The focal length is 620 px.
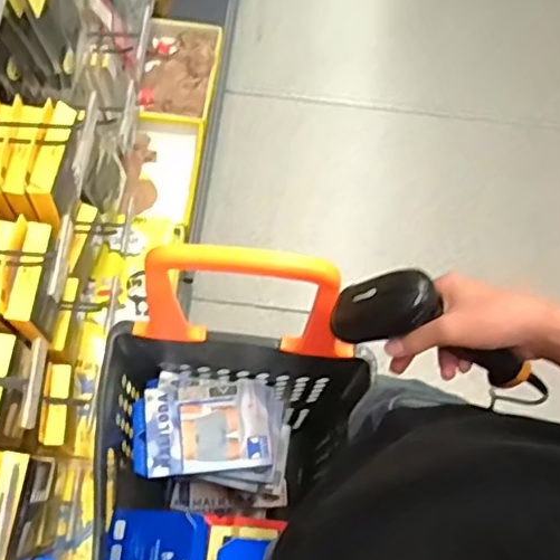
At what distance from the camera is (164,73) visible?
1557 mm

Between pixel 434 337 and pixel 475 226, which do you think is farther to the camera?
pixel 475 226

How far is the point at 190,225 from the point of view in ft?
4.618

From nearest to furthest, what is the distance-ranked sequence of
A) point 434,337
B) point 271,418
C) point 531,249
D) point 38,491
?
point 434,337 → point 38,491 → point 271,418 → point 531,249

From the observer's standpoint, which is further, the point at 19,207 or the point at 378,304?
the point at 19,207

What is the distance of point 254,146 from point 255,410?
907 mm

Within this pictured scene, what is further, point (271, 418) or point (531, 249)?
point (531, 249)

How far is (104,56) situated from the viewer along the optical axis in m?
1.083

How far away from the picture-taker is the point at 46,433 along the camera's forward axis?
978 mm

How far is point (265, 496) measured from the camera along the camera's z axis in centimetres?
118.1

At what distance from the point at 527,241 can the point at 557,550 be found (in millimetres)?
1526

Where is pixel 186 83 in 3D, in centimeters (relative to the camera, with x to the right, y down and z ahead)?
(-22.9, -47.4, 153.2)

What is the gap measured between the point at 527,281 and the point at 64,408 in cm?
120.4

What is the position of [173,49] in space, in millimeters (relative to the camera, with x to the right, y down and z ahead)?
(-264, -567, 1570)

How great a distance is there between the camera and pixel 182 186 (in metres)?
1.524

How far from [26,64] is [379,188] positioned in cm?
107.5

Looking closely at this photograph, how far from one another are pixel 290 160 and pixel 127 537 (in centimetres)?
111.1

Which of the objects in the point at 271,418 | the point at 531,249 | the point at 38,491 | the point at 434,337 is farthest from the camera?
the point at 531,249

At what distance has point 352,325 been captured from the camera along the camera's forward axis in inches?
21.62

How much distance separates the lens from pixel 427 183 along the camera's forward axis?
1.757 m

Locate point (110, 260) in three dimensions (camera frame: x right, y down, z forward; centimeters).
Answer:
(-36.9, -4.0, 134.4)

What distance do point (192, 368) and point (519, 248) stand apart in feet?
3.460

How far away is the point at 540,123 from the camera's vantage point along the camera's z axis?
1.749 metres
